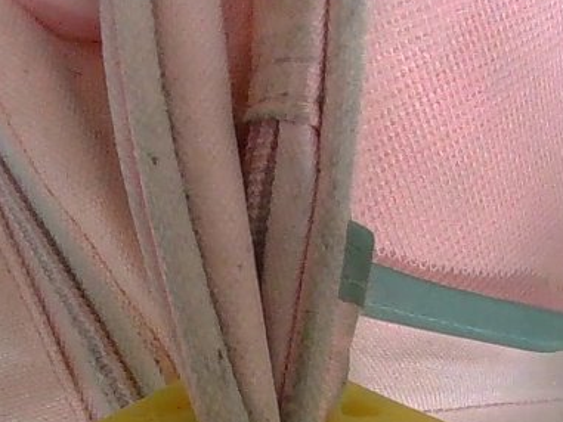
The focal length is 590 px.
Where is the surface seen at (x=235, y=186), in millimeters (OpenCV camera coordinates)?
(-6, -3, 74)

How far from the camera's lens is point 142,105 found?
0.068 meters

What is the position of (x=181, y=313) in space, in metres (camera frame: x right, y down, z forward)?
(-0.012, 0.012, 0.069)

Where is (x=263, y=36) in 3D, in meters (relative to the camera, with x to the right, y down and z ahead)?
(-0.003, -0.025, 0.081)

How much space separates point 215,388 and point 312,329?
1.5 centimetres

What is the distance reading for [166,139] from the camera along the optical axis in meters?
0.069

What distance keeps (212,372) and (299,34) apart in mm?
45

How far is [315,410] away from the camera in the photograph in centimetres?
7.5

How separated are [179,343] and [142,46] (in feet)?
0.117

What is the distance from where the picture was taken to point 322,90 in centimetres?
7.8

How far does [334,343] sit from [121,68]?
0.146ft

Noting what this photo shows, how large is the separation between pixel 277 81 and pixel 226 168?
15mm

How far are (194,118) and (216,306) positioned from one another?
23 millimetres

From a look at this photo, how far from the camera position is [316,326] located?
7.6 cm

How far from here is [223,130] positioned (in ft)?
0.241

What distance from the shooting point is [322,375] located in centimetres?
7.6

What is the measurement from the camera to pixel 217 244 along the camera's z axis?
71 mm

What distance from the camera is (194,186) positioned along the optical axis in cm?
7.1
